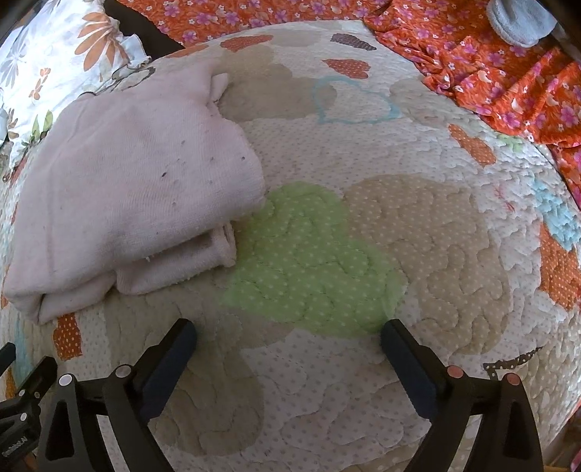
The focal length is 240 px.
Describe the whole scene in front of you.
You are looking down at a quilted cover with faded green, brown and orange shapes on a pale background. A folded pale pink cloth rests on the left, and orange-red floral fabric runs along the top and right. Your two dark gripper fingers are visible at the bottom.
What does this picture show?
A folded pale pink cloth lies on a quilted, patterned bedspread, with two dark gripper fingers reaching in from the bottom.
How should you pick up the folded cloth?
Pinch a folded edge firmly between your fingers and lift slowly so it stays folded.
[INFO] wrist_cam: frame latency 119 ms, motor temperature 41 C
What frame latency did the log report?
119 ms
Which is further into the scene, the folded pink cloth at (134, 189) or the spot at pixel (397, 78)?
The spot at pixel (397, 78).
